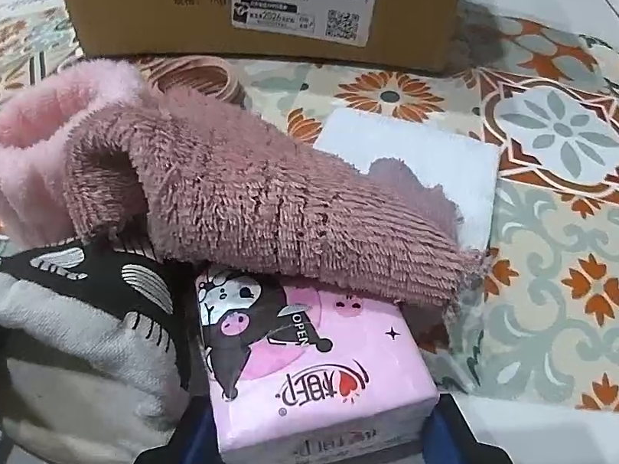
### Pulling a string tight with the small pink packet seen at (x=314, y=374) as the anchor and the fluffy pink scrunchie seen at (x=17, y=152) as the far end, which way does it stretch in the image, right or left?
Left

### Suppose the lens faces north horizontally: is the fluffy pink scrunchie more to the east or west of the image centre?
West

